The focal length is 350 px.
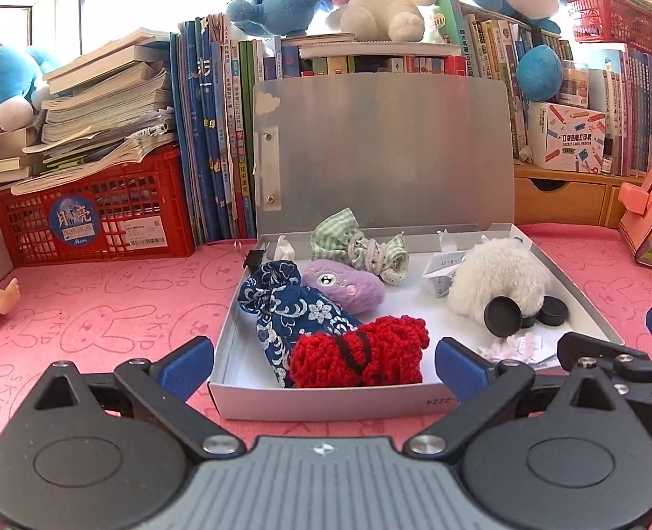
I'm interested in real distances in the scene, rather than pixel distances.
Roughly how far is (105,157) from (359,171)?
0.280m

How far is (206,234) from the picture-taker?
437 millimetres

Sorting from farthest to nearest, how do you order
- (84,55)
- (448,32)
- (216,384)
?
(448,32) → (84,55) → (216,384)

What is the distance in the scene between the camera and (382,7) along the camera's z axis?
37.5cm

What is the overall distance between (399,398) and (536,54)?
0.458m

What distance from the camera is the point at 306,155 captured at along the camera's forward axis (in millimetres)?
391

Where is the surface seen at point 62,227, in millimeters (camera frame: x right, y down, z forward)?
(-391, -55, 410)

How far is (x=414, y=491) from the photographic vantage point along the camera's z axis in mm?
48

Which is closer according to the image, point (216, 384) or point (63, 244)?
point (216, 384)

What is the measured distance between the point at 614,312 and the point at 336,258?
300 mm

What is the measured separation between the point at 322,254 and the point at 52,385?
0.891 ft

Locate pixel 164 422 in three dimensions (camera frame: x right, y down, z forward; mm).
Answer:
(-35, 35, 65)

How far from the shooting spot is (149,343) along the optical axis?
27.5 cm

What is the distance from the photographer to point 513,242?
27.2 centimetres

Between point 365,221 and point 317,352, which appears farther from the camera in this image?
point 365,221

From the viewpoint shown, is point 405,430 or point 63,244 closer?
point 405,430

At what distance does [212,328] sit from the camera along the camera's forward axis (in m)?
0.294

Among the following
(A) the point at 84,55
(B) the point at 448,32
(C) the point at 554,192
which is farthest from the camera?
(C) the point at 554,192

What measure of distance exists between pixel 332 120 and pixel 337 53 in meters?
0.089

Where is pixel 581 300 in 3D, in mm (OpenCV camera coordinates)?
(223, 32, 245)

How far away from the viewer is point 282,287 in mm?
258

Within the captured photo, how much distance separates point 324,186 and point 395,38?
21.9 cm

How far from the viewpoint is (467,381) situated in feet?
0.360
